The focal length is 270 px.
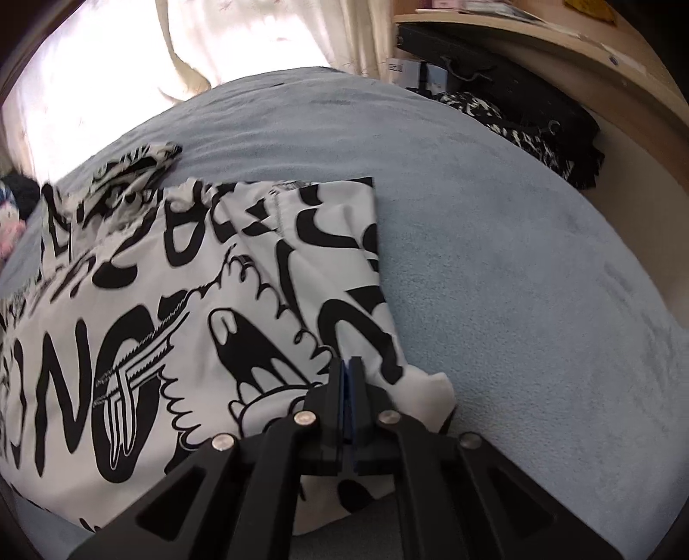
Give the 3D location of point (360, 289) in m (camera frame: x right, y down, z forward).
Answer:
(0.008, -0.004, 0.134)

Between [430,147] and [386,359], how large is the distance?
24.1 cm

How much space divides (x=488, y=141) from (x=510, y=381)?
310 mm

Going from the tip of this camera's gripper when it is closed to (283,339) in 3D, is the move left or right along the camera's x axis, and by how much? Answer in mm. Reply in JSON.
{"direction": "left", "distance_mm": 31}

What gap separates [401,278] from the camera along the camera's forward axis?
5.70 inches

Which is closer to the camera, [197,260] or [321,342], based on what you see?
[321,342]

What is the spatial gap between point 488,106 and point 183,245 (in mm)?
767

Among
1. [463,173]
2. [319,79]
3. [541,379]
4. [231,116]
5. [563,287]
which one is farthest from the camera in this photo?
[319,79]

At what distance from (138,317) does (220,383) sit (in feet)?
0.252

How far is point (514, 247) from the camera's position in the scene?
6.16 inches

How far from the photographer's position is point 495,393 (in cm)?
10.3

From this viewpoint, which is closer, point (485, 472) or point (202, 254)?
point (485, 472)

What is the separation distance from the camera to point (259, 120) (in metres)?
0.336

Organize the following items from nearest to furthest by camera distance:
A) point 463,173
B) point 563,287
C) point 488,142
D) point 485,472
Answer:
1. point 485,472
2. point 563,287
3. point 463,173
4. point 488,142

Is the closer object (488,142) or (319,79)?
(488,142)

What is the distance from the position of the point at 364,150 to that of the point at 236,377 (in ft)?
0.779

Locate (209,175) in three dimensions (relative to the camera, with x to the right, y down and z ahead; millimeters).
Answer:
(-153, -136, 247)

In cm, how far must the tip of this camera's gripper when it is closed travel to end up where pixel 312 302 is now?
3.8

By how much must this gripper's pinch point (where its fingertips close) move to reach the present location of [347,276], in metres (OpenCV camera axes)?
(0.000, -0.047, 0.010)

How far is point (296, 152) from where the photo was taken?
0.833ft

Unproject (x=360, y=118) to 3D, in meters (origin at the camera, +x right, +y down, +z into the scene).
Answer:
(0.021, -0.243, 0.302)

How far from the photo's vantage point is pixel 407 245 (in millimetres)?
160

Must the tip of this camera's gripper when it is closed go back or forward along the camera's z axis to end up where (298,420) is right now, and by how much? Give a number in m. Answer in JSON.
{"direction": "back", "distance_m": 0.053}

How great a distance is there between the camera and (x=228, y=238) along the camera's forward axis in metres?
0.158

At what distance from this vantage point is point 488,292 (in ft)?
0.447

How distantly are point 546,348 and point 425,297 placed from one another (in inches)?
3.00

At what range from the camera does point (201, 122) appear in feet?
1.261
